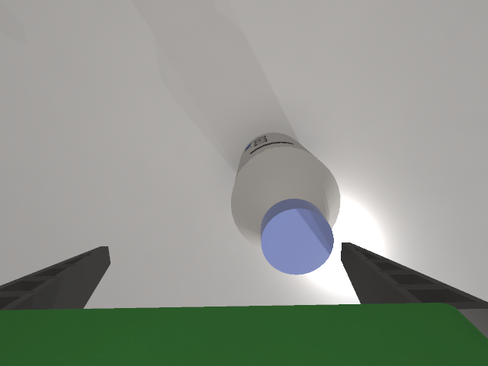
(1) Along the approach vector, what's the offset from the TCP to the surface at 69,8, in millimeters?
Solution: roughly 148mm
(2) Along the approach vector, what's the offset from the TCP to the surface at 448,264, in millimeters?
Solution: roughly 136mm
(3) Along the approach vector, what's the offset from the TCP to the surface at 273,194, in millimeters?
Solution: roughly 8mm
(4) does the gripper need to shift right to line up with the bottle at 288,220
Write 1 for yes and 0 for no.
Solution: 1
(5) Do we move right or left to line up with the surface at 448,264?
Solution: right
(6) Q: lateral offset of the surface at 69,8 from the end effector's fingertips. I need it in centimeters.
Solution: left by 13.6cm
